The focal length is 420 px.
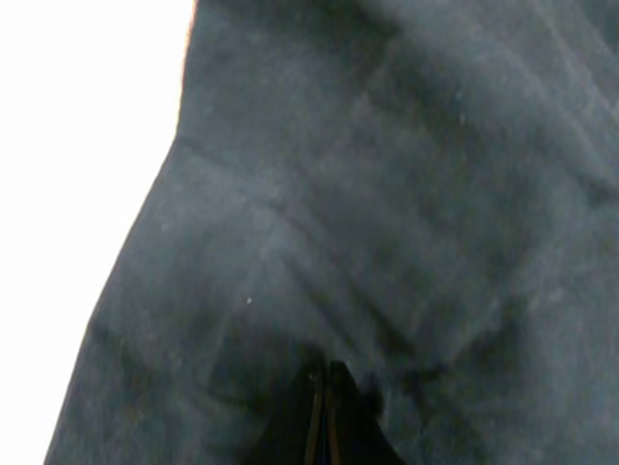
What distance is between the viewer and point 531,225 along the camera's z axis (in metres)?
0.120

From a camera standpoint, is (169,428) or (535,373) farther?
(535,373)

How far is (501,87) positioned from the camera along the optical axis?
11.7 cm

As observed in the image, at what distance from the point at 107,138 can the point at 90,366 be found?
0.051 meters

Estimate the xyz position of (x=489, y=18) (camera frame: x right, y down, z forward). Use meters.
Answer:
(0.053, -0.063, 0.120)

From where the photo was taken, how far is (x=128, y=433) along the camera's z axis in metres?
0.098

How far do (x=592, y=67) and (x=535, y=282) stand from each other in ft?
0.237

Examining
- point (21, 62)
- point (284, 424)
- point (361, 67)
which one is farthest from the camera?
point (361, 67)

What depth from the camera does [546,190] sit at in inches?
4.77

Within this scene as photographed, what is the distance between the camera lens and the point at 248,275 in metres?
0.103

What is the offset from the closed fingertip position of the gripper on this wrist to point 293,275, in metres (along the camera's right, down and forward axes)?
(-0.007, -0.023, 0.011)

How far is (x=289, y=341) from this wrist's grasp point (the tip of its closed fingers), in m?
0.014

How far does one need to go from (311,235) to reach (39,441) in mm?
75

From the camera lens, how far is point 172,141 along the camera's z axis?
0.327 ft

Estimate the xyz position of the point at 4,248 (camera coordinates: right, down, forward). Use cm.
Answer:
(-6.4, 0.3, 8.9)

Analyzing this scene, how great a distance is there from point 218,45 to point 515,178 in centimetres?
8.9

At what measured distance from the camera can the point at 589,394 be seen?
124mm

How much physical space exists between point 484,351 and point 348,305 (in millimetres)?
43

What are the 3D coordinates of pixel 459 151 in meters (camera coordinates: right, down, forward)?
(0.043, -0.023, 0.117)

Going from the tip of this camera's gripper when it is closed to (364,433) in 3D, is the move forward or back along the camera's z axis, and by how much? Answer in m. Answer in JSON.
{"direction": "back", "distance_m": 0.033}

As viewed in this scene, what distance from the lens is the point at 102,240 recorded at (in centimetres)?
9.5

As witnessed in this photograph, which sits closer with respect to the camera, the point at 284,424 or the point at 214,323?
the point at 284,424

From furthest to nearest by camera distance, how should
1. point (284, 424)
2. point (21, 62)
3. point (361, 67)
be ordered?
1. point (361, 67)
2. point (21, 62)
3. point (284, 424)

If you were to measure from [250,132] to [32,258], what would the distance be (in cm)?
5.6

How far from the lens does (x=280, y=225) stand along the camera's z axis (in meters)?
0.106

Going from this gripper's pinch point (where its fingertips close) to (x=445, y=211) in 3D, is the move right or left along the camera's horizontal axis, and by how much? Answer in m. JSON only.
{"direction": "right", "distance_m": 0.035}
